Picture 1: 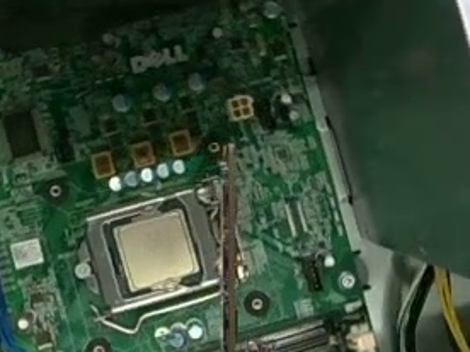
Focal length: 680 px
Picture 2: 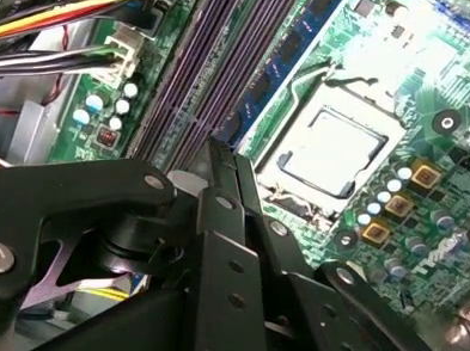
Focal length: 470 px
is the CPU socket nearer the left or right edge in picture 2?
right
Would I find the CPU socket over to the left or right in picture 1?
left
